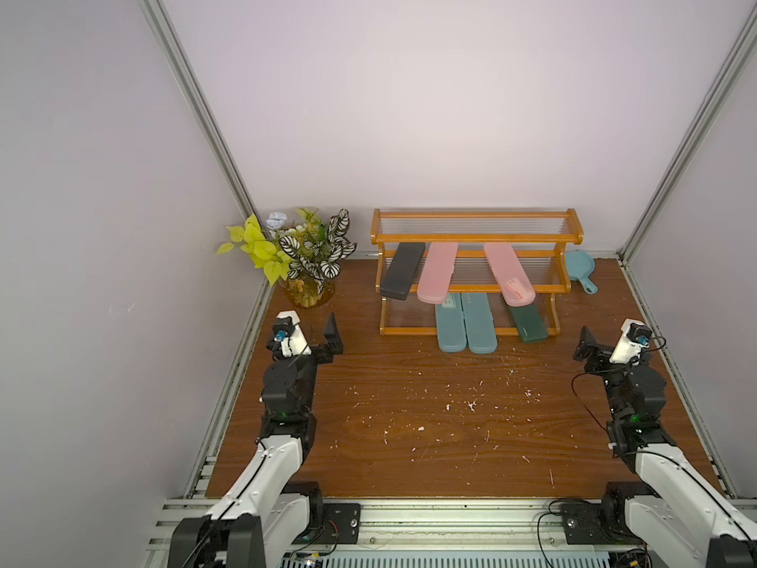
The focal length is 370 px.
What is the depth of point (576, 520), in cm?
74.5
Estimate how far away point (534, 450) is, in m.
0.844
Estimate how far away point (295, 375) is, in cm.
62.0
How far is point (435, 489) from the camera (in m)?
0.798
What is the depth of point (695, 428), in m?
0.888
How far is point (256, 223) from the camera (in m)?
0.941
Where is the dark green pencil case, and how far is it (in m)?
(532, 327), 1.006 m
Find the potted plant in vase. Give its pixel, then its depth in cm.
(302, 256), 87.9 cm
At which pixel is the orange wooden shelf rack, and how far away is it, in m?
(506, 270), 0.960 m
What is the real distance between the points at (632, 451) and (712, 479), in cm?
37.4
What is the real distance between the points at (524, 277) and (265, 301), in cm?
78.2
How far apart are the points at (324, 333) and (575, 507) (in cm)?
62.1
